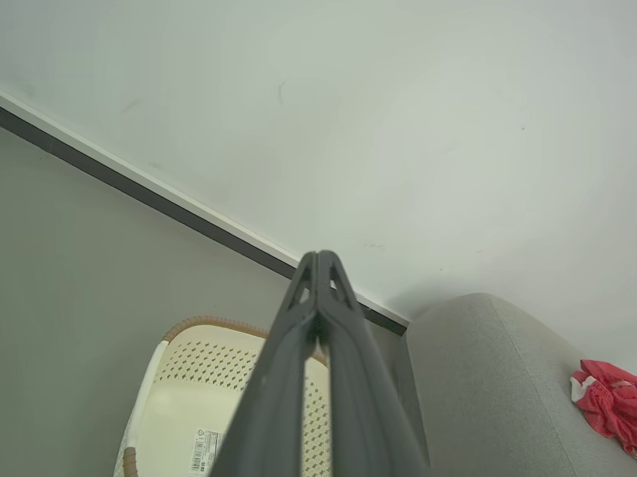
- Estimate the true distance between point (x=215, y=80) and point (x=403, y=27).
- ~30.5 cm
- How far away from the viewer does point (x=215, y=80) sit?
- Looks like 53.2 cm.
- Estimate the real-world distance between point (x=582, y=415) and point (x=55, y=233).
- They're about 90.1 cm apart.
- I'd like the distance from the camera to point (x=582, y=415).
- About 49.1 cm.
- Please tell me whether point (x=403, y=27) or point (x=237, y=134) is farther from the camera.
- Point (x=237, y=134).
- Depth estimate for point (x=620, y=382), please.
- Around 49.6 cm.
- distance from point (x=237, y=134) to point (x=352, y=140)?
- It's about 20.6 cm.
